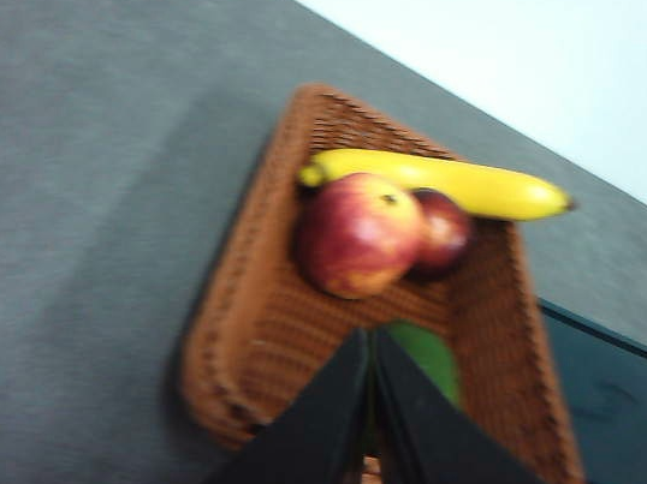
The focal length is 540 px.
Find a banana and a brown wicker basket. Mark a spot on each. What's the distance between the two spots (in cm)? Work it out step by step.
Banana: pixel (488, 191), depth ≈ 39.0 cm
Brown wicker basket: pixel (263, 332), depth ≈ 28.9 cm
Gap across the image ≈ 16.1 cm
Depth gap = 39.0 - 28.9 = 10.1 cm
Total distance = √(gap across the image² + depth gap²) = √(16.1² + 10.1²) = 19.0 cm
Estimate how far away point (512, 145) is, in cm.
72.9
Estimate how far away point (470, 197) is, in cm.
39.1
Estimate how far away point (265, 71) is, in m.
0.514
